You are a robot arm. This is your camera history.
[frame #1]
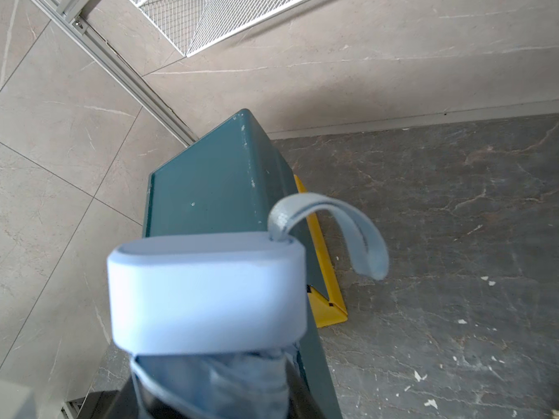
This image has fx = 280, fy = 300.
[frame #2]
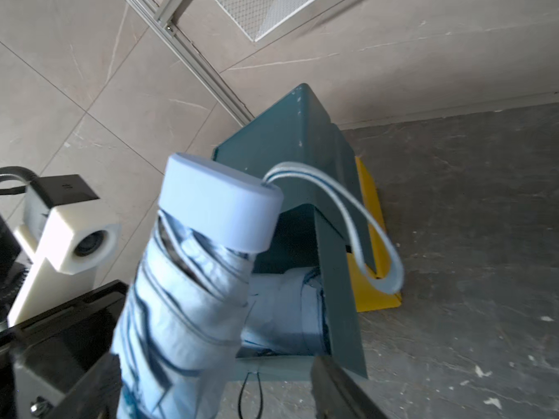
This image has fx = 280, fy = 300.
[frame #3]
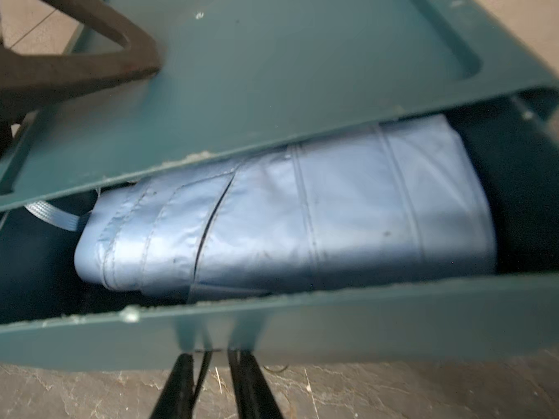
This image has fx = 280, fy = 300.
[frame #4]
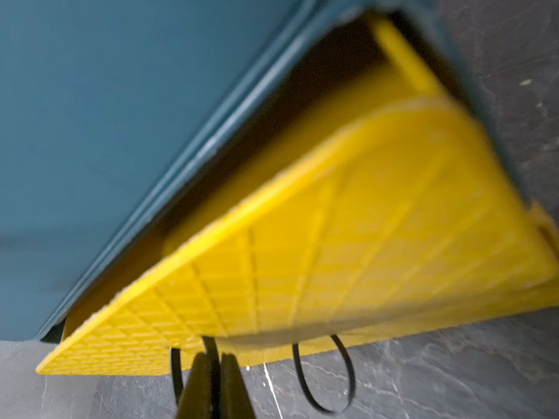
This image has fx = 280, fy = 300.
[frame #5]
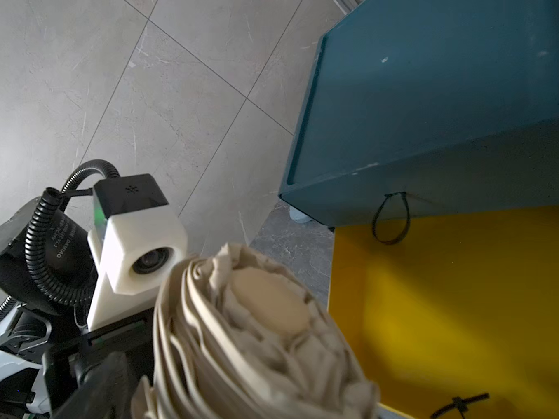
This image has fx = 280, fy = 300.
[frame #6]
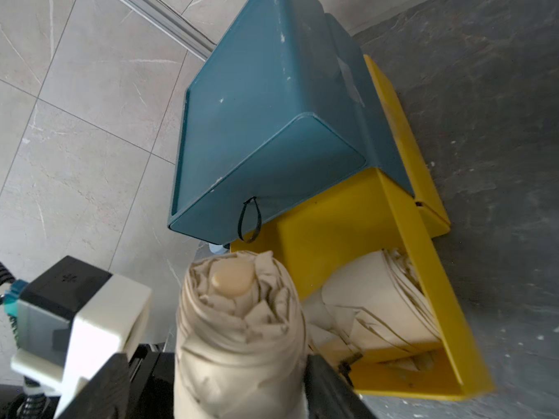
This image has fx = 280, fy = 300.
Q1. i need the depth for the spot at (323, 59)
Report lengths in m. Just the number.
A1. 0.232

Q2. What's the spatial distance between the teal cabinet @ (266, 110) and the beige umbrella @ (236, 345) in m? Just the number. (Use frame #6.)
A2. 0.162

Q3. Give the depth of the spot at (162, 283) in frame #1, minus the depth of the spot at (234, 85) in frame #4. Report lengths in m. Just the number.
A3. 0.023

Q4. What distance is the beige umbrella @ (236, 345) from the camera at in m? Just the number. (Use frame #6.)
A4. 0.082

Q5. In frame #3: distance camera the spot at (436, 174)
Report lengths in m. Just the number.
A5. 0.087

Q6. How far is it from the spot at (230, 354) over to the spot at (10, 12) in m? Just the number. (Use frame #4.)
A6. 0.096

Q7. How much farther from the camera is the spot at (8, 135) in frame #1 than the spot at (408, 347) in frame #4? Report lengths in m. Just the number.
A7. 0.295

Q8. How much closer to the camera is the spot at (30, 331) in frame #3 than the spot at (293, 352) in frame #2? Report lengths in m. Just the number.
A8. 0.167

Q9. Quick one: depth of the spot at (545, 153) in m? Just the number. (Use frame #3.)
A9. 0.085

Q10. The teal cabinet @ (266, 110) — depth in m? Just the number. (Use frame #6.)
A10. 0.205

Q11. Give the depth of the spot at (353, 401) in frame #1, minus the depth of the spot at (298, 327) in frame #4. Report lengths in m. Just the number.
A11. 0.254

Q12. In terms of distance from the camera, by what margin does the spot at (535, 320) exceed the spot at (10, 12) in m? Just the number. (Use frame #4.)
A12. 0.106

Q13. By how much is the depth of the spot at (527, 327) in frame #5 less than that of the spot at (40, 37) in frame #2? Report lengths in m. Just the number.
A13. 0.247

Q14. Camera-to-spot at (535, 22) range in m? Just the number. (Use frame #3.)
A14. 0.354

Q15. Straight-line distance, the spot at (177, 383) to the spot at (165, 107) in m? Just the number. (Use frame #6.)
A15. 0.675

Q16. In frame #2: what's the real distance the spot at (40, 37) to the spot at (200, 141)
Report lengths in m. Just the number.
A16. 0.426

